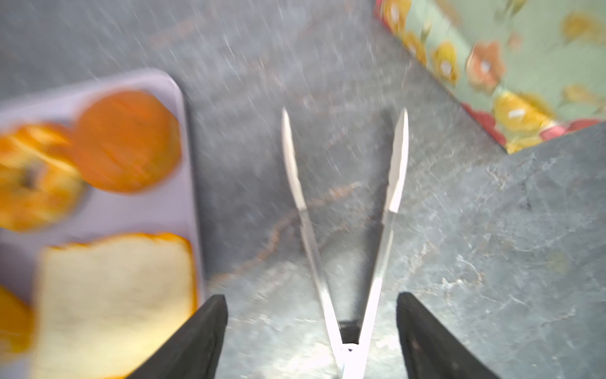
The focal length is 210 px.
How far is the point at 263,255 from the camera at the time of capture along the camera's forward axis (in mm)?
205

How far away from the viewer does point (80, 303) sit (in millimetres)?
184

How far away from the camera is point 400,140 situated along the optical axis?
221 mm

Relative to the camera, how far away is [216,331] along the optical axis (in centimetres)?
9.2

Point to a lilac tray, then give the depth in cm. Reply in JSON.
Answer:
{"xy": [140, 213], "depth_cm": 21.4}

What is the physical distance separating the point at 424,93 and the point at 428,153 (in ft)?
0.209

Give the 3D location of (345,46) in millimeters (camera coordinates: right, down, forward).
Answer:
(45, -150, 244)

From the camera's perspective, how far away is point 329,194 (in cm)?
21.4

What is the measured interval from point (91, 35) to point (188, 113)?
0.556 feet

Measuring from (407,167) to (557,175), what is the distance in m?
0.144

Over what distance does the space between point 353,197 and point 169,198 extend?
0.608ft

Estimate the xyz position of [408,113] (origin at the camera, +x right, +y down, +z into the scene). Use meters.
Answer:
(0.108, -0.072, 0.226)

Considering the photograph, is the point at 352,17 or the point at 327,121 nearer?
the point at 327,121

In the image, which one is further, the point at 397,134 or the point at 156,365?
the point at 397,134

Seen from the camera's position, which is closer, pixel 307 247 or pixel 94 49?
pixel 307 247

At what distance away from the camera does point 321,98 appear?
234mm

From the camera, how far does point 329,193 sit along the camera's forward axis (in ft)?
0.702

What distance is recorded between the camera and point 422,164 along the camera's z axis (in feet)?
0.706

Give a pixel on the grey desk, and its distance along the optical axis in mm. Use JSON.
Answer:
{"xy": [491, 262], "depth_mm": 196}
